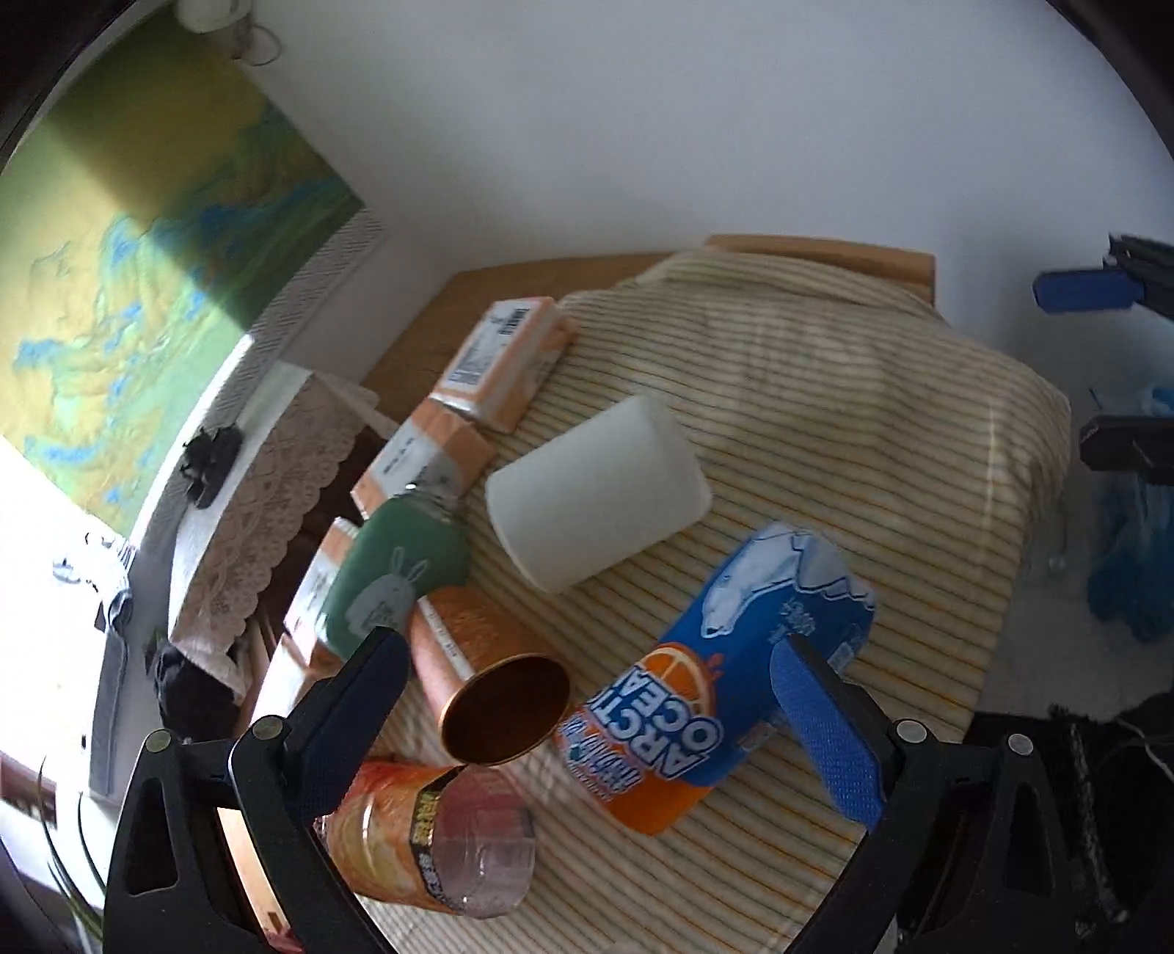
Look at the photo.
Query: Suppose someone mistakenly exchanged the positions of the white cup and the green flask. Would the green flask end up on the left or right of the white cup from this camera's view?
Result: Right.
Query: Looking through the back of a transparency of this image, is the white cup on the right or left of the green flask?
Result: Left.
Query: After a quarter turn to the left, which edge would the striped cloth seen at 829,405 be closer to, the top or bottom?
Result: Top.
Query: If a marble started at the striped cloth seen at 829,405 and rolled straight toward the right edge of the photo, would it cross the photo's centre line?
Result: No.
